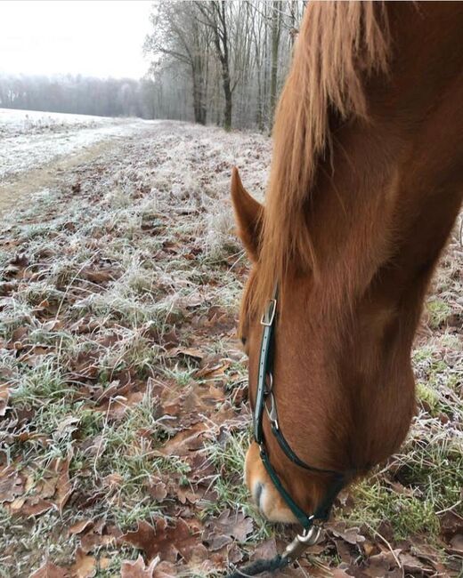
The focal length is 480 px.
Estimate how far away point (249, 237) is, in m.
0.879
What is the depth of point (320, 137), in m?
0.656
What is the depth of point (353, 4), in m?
0.609
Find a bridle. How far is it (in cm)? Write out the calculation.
Position in the image: (286, 448)
Endpoints: (275, 288), (310, 544)
Span in pixels = √((310 − 275)² + (544 − 288)²) = 258 px
Real span ≈ 47.0 cm
Depth = focal length × real span / span in pixels = 480 × 47.0 / 258 = 87.4 cm
